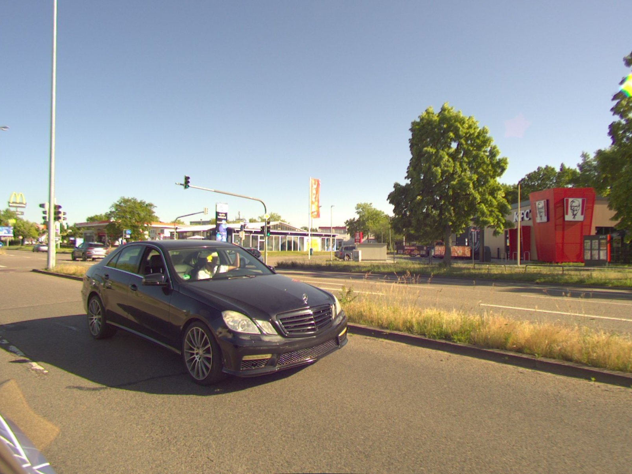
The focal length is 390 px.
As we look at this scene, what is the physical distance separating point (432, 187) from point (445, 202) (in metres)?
1.41

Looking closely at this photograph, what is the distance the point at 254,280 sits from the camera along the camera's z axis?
225 inches

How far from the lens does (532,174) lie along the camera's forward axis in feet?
244

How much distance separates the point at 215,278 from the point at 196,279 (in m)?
0.25

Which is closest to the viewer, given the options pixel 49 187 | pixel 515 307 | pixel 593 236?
pixel 515 307

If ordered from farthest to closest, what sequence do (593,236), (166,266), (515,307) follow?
1. (593,236)
2. (515,307)
3. (166,266)

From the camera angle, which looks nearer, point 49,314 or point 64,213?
point 49,314

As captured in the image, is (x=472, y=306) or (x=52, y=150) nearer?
(x=472, y=306)

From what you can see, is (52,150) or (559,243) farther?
(559,243)

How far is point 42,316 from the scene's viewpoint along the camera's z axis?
7.84 m

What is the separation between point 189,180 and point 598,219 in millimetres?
32150

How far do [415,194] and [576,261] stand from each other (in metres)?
15.9

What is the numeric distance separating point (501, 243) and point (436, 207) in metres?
15.9

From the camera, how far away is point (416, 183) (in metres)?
25.6

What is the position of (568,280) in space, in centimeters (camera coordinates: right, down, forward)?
(1152, 191, 1780)

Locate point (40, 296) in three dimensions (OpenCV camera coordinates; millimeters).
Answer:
(-7416, 1564, 10729)

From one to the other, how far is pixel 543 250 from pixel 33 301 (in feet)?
115

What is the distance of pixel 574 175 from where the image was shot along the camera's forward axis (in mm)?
62429

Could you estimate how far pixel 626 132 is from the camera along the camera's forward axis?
19750mm

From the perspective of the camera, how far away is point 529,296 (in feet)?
40.7

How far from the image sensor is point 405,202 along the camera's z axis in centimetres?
2912

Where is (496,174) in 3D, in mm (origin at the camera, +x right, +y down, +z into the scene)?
(11998, -4023, 25943)

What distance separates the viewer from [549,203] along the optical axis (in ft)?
105
